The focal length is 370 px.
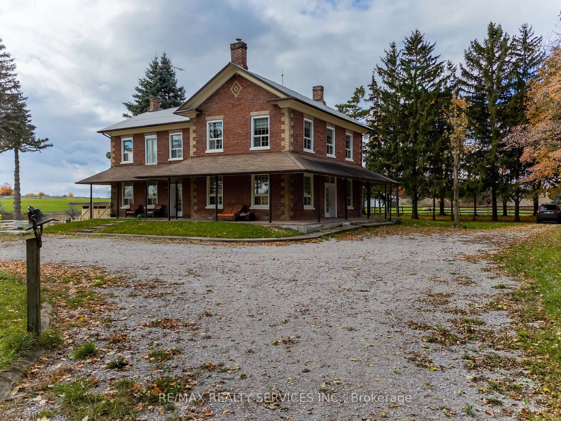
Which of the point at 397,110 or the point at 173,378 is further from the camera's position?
the point at 397,110

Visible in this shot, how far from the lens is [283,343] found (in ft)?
14.9

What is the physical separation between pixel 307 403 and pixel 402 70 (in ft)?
115

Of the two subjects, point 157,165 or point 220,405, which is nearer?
point 220,405

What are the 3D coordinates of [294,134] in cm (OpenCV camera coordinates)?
(77, -411, 2008)

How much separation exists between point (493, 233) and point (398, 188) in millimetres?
13280

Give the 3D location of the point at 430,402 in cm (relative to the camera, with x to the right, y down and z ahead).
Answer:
(129, 165, 319)

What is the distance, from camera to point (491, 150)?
1183 inches

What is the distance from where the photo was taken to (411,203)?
2136 inches

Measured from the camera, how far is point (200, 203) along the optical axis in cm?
2208

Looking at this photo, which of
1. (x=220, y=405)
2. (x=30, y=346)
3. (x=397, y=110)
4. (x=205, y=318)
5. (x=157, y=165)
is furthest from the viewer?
(x=397, y=110)

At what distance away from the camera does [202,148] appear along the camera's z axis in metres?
22.3

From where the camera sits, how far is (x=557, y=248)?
1199 cm

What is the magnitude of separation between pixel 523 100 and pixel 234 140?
24.2 metres

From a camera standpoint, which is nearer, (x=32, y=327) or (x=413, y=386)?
(x=413, y=386)

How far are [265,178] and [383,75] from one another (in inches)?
816

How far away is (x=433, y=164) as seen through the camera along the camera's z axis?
106 ft

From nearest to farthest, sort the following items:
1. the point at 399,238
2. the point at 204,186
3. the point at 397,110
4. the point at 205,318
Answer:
the point at 205,318 → the point at 399,238 → the point at 204,186 → the point at 397,110

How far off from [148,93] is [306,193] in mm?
33015

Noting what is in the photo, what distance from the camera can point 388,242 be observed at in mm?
15257

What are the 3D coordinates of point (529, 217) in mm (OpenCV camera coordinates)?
(23314, 609, 34674)

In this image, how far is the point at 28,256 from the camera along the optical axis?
4516mm

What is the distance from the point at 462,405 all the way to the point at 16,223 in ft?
97.2
